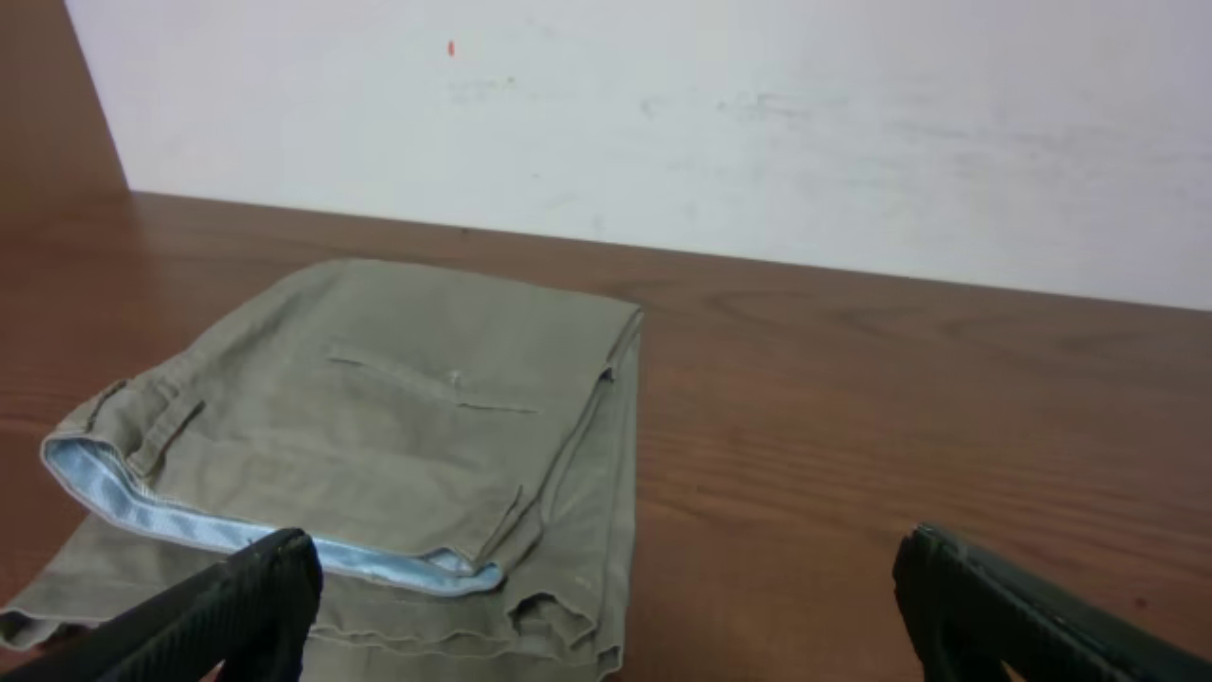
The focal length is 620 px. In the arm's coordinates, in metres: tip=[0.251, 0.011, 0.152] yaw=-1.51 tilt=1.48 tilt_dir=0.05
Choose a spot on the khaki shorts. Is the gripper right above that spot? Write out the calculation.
Khaki shorts: at (379, 427)
Spot straight below the gripper: below the image
Offset right in the image ≈ -0.104 m
Offset up in the image ≈ 0.182 m
Image right, in the arm's axes = (cos(yaw), sin(yaw)) = (cos(-1.51), sin(-1.51)) = (0.061, -0.998)
Image up, in the arm's axes = (-sin(yaw), cos(yaw)) = (0.998, 0.061)
Move = offset right · image right + offset up · image up = -0.104 · (0.061, -0.998) + 0.182 · (0.998, 0.061) = (0.175, 0.115) m
Goal = tip + move = (0.251, 0.011) + (0.175, 0.115) = (0.426, 0.126) m
Length of the move = √(0.175² + 0.115²) = 0.209 m
Lined up (within 0.02 m)? 0.209 ≥ 0.02, so no
